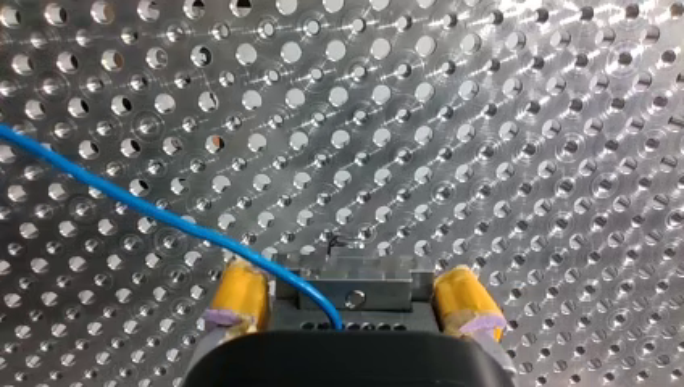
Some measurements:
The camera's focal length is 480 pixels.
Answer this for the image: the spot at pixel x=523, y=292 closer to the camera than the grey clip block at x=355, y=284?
no
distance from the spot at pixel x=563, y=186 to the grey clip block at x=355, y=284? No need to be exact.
Best guess: 166 mm.
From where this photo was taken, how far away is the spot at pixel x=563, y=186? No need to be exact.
That's 241 mm.
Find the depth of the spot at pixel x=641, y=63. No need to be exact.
Around 220 mm.
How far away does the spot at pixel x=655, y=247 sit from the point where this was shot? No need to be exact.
Close to 253 mm.
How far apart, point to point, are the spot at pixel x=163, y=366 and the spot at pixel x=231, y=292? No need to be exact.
Roughly 185 mm in a straight line.
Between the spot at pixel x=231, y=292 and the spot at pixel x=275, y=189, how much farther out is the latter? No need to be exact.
Around 117 mm, I think.
